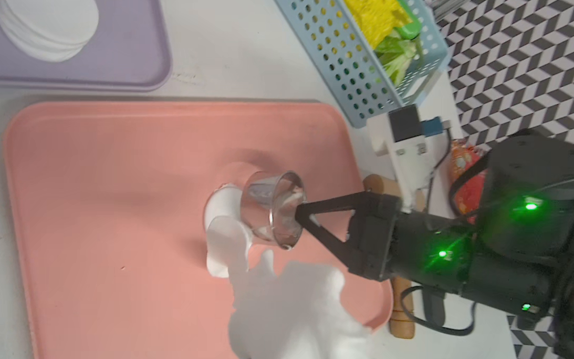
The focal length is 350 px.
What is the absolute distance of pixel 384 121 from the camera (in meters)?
0.341

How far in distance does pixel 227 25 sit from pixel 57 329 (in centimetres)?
34.9

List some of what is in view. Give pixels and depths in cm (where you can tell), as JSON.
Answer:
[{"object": "pink tray", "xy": [126, 167], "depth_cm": 29.9}, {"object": "dough", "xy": [300, 321]}]

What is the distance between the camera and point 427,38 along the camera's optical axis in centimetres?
59.7

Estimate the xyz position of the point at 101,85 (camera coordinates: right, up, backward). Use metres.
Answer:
(-0.169, 0.079, -0.297)

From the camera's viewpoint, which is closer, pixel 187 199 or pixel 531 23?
pixel 187 199

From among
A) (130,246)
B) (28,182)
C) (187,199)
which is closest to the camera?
(28,182)

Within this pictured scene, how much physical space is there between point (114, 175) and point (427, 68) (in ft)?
1.661

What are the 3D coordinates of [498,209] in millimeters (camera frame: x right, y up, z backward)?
(140, -18, -265)

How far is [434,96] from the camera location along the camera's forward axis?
76.1cm

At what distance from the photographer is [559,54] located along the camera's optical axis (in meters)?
0.752

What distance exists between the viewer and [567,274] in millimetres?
267

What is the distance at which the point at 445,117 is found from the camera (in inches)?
30.28

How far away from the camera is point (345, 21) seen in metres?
0.455

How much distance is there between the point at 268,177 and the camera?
367mm

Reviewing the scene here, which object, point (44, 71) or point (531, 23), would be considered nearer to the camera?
point (44, 71)

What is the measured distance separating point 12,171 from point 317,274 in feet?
0.836

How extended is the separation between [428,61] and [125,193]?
513 millimetres
